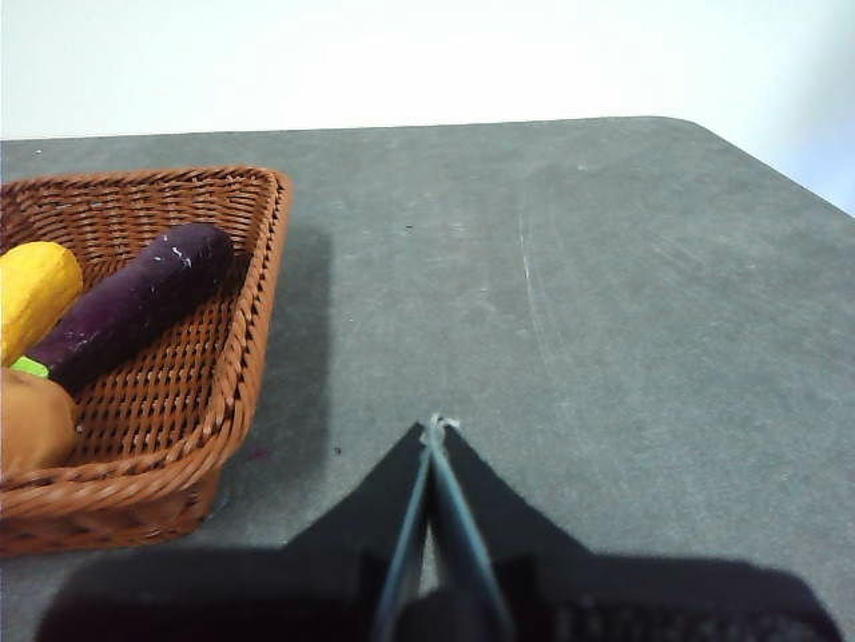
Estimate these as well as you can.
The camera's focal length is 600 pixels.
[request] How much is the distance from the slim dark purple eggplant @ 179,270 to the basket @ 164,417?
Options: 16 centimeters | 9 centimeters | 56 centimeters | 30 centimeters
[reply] 9 centimeters
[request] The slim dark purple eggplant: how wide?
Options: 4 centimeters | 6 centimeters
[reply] 4 centimeters
